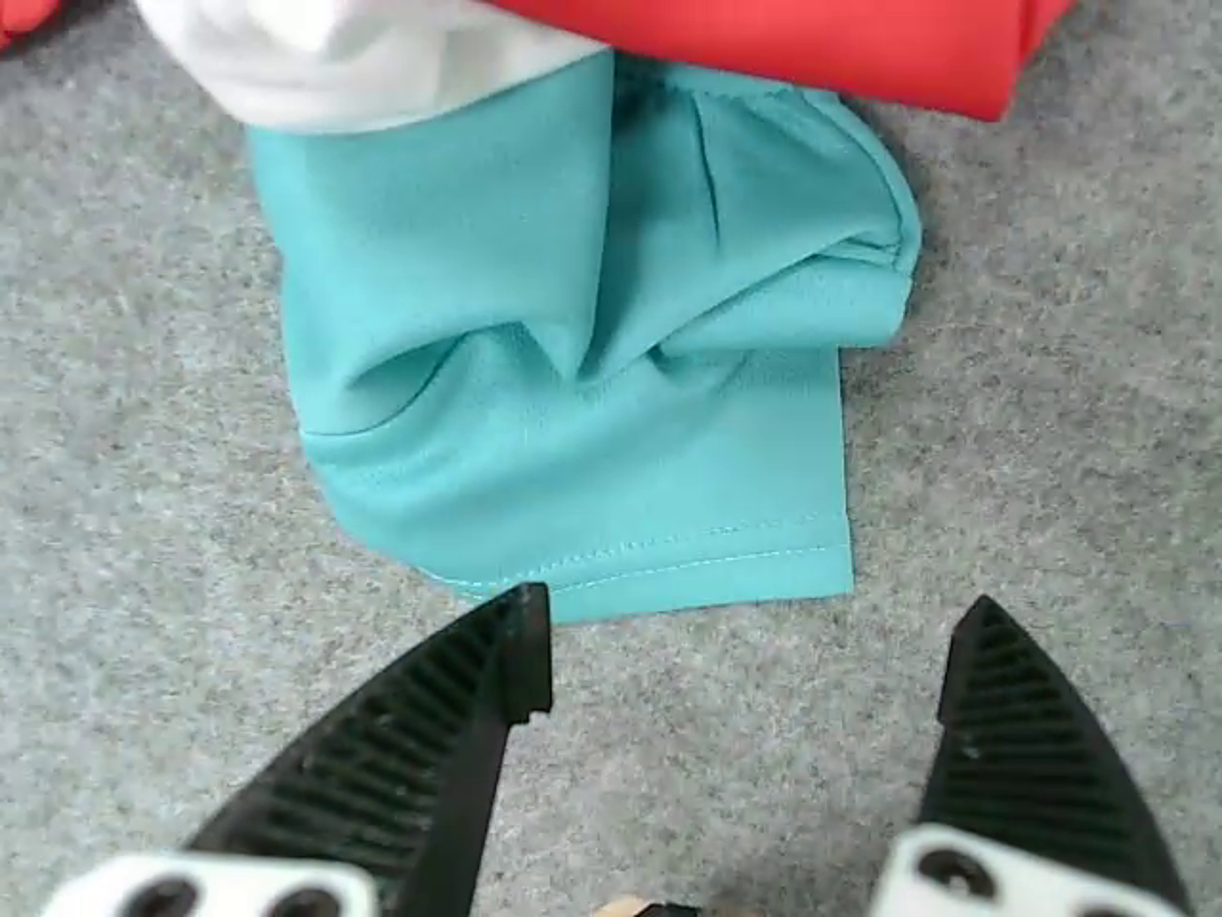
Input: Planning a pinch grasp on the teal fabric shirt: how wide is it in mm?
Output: roughly 107mm
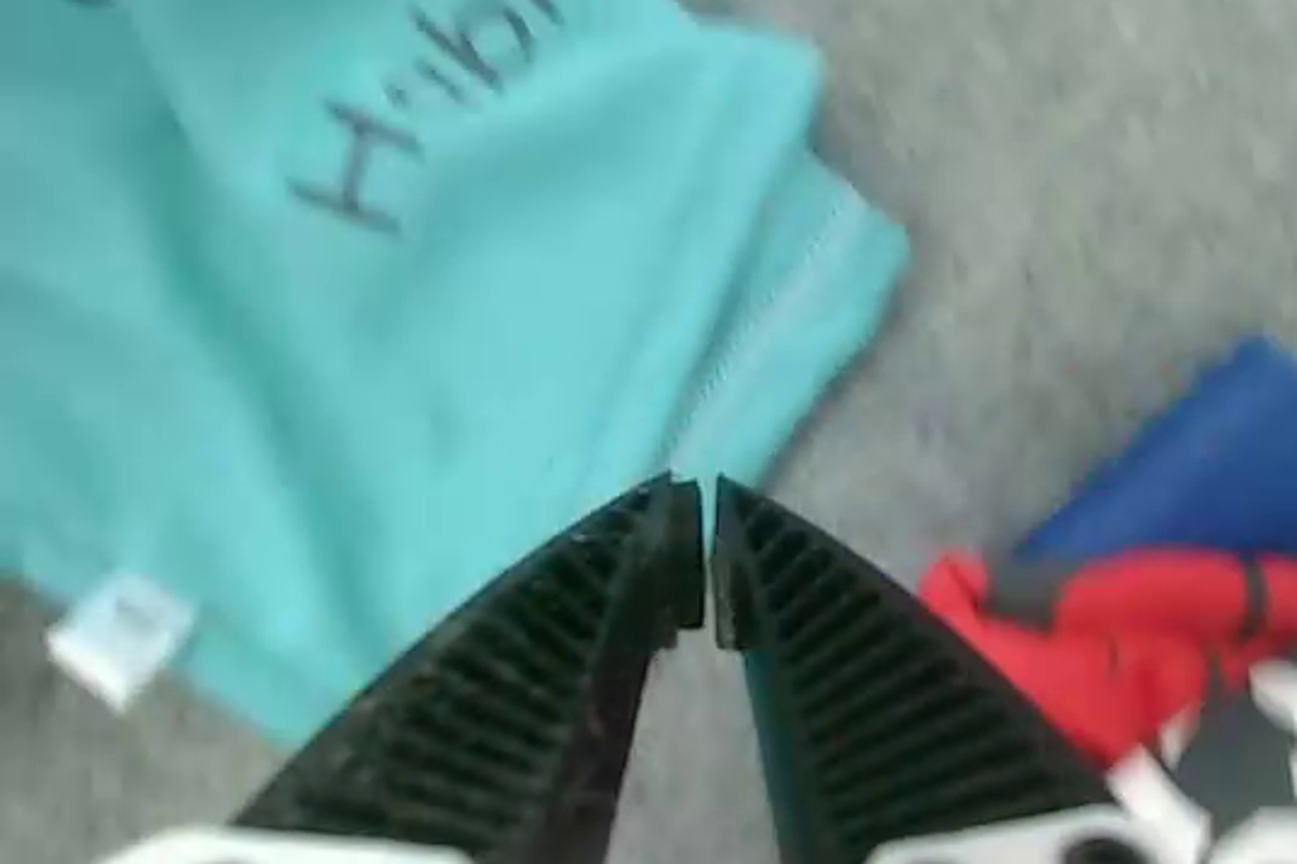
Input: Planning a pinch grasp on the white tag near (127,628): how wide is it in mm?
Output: roughly 23mm
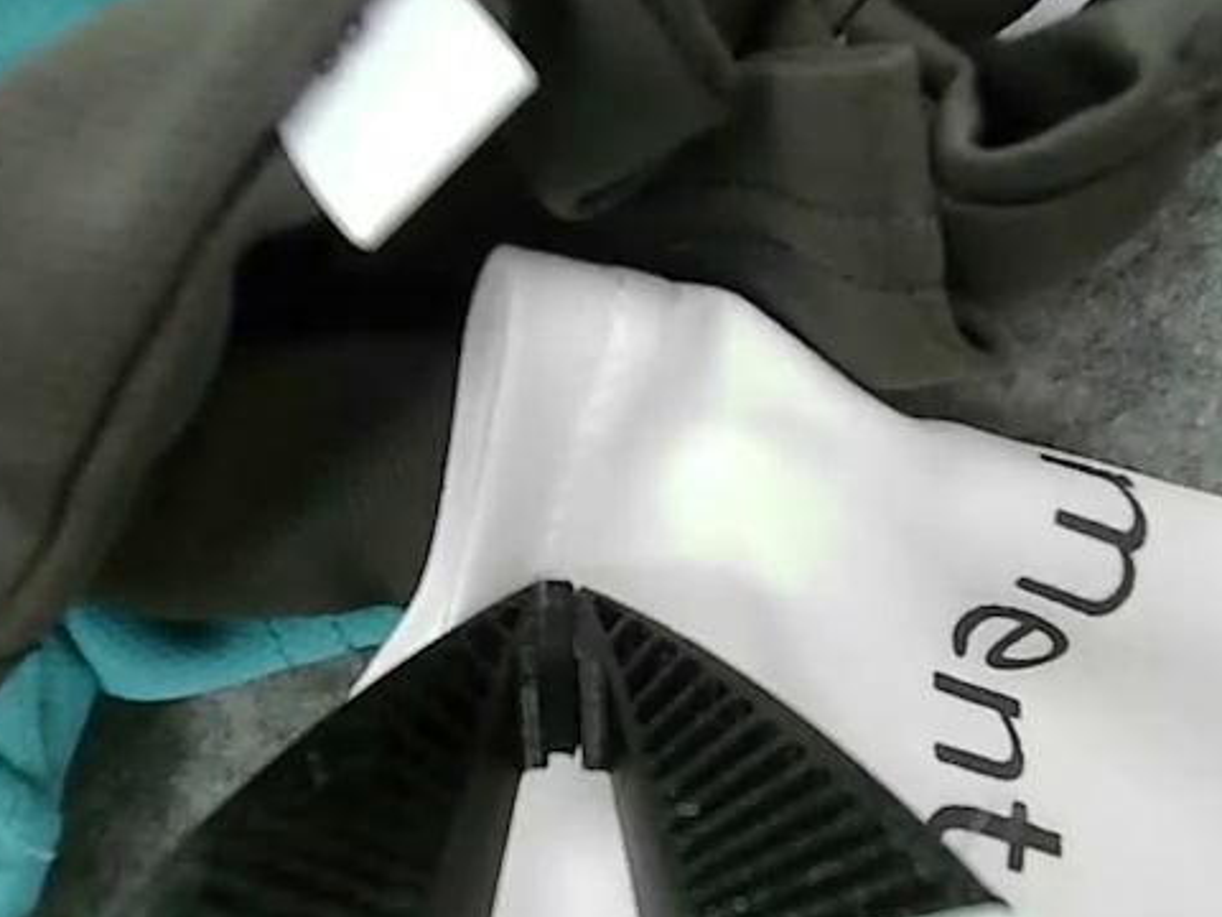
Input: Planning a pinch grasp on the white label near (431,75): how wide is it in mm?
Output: roughly 16mm
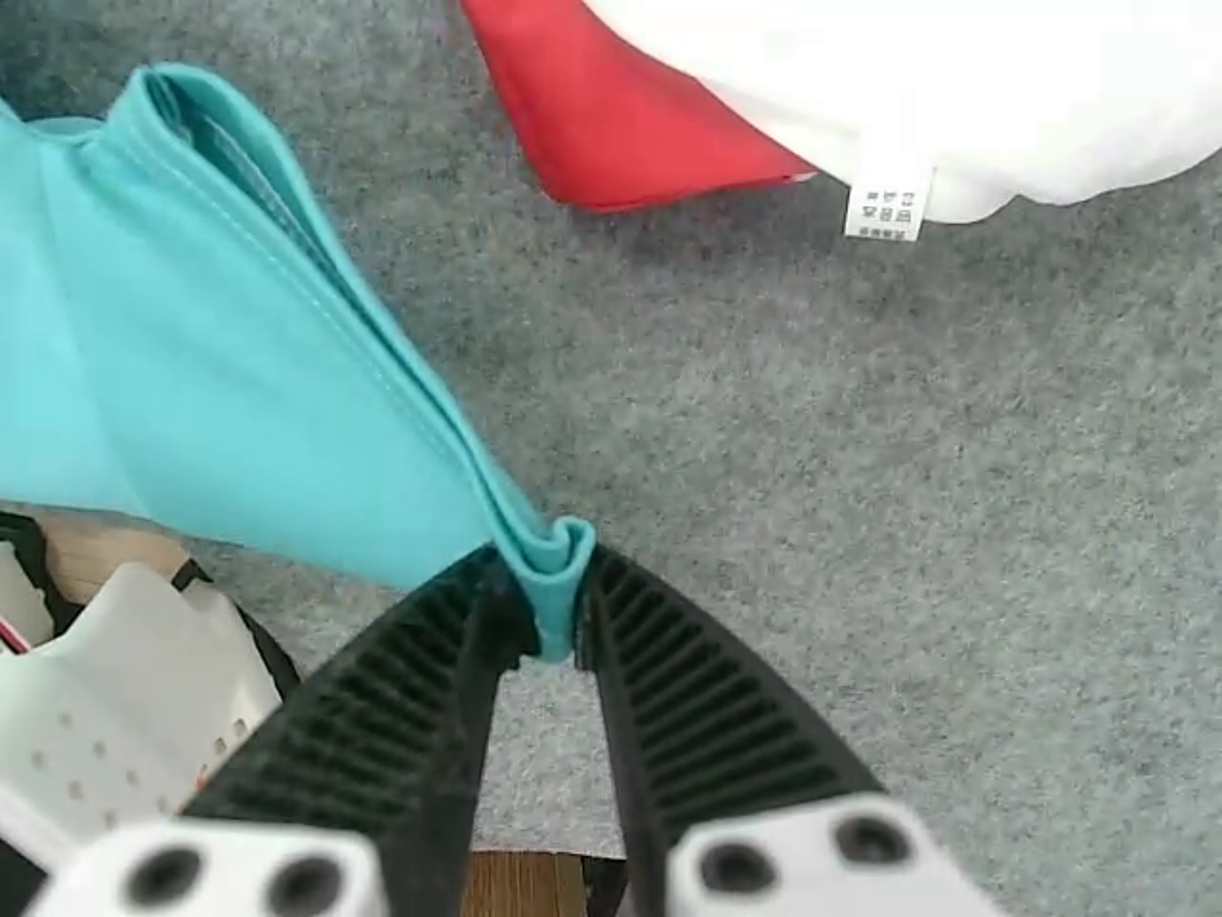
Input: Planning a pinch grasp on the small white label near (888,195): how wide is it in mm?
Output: roughly 14mm
